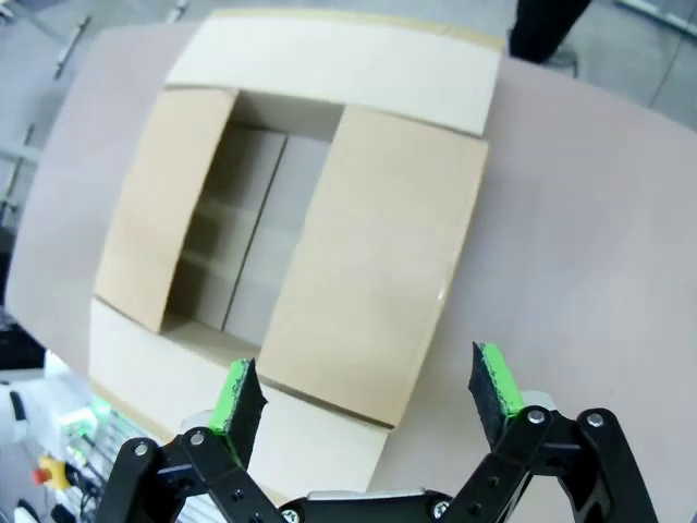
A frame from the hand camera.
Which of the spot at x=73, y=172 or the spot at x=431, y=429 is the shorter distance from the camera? spot at x=431, y=429
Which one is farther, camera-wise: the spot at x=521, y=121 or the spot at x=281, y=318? spot at x=521, y=121
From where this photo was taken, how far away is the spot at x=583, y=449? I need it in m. 0.085
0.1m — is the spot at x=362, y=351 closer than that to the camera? no
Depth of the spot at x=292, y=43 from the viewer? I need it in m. 0.345
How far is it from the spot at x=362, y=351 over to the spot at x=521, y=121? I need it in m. 0.300
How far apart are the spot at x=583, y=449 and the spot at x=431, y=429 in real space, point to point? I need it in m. 0.320
